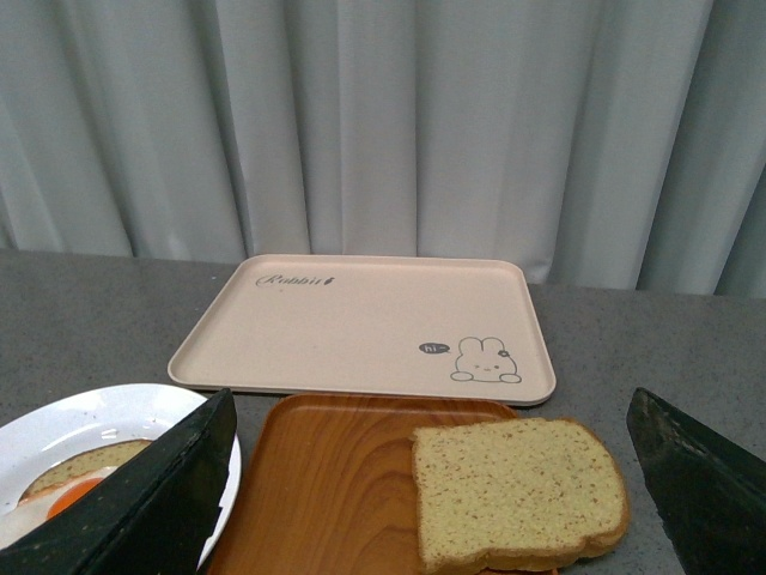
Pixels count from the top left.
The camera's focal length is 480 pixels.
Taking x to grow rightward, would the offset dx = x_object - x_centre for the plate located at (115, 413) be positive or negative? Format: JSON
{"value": "negative"}
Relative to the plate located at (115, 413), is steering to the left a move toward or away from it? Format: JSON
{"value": "toward"}
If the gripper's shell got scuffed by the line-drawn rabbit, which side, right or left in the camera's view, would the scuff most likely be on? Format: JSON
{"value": "right"}
